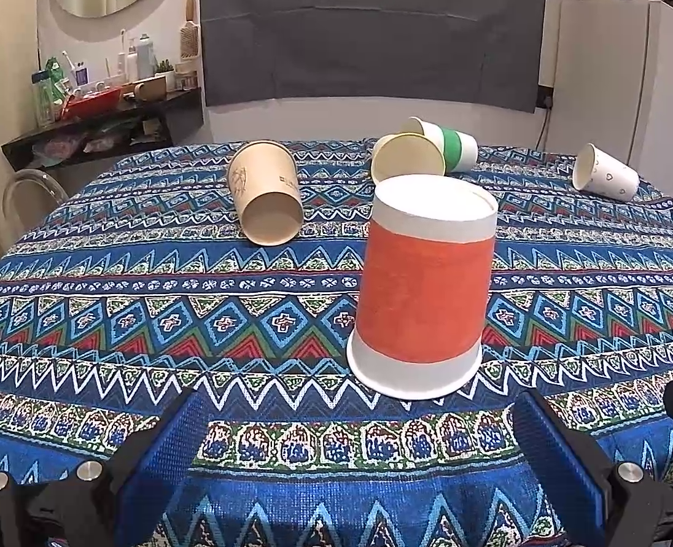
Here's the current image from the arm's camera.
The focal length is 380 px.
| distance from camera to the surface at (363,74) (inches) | 43.4 |
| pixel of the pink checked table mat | not in the image |
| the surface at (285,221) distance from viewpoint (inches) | 11.8 |
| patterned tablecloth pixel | (175,315) |
